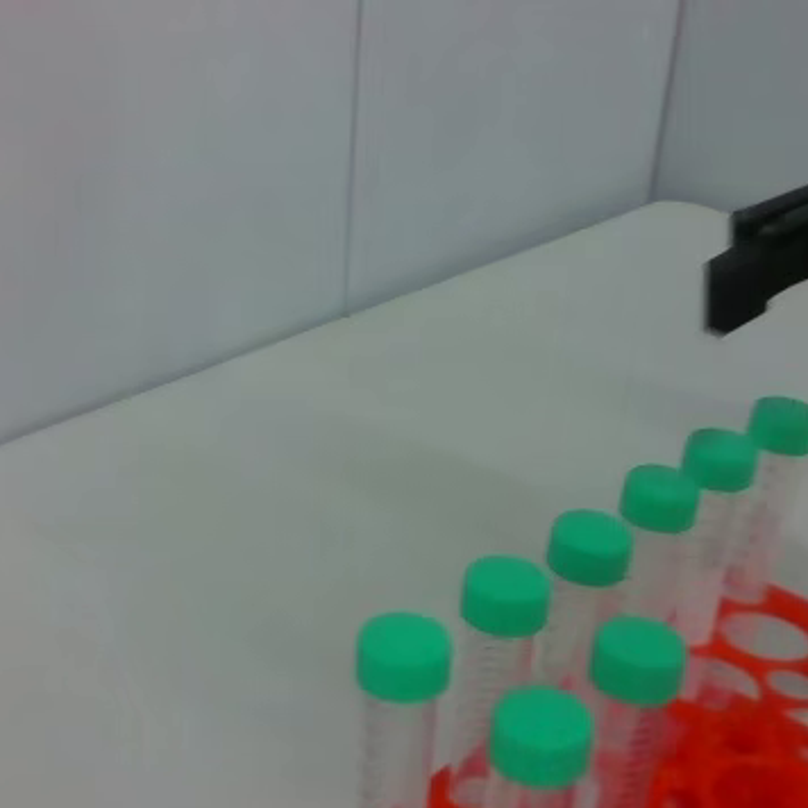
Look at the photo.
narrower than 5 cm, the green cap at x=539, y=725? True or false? True
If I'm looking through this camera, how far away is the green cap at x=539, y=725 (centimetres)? 28.1 cm
